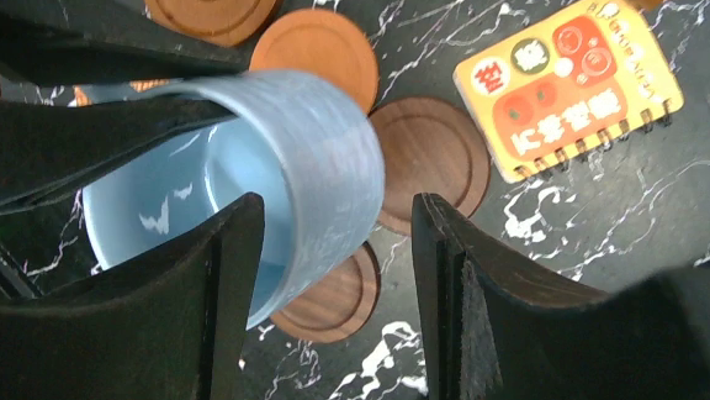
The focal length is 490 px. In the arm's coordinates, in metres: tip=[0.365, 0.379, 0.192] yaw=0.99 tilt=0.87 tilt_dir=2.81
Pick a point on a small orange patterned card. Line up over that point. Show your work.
Small orange patterned card: pixel (582, 77)
Going straight down, the gripper lands at: (355, 191)
Gap right in the image ~ 0.097 m
Gap up in the image ~ 0.051 m
Image right, in the arm's axes = (cos(yaw), sin(yaw)) = (cos(0.99), sin(0.99)) = (0.549, 0.836)
Image up, in the arm's axes = (-sin(yaw), cos(yaw)) = (-0.836, 0.549)
Move = gap right * image right + gap up * image up = 0.097 * (0.549, 0.836) + 0.051 * (-0.836, 0.549) = (0.011, 0.109) m
Goal = tip + move = (0.365, 0.379) + (0.011, 0.109) = (0.376, 0.488) m
Length of the move = sqrt(0.011**2 + 0.109**2) = 0.110 m
Lined up before moving (within 0.02 m)? 0.110 >= 0.02, so no
